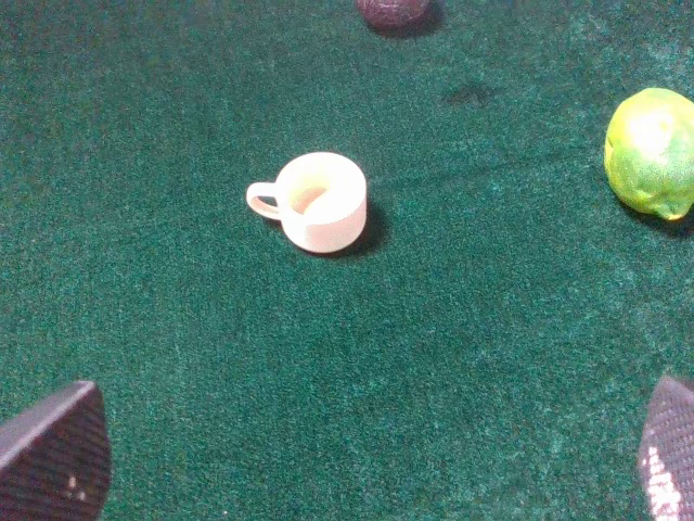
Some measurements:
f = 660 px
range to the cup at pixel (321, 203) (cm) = 44.3
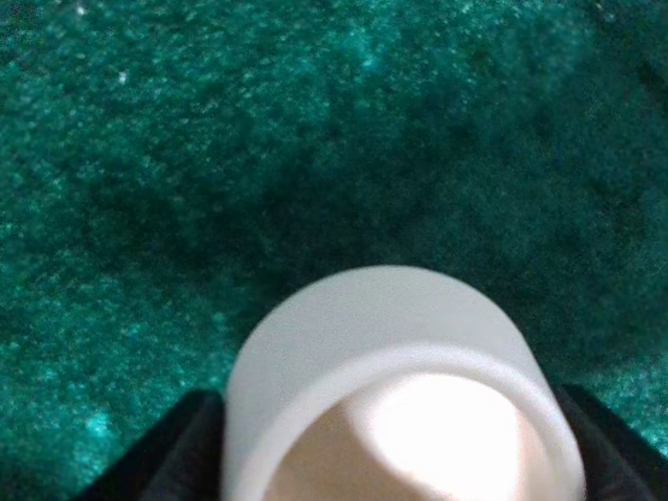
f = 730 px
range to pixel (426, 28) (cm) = 11.2
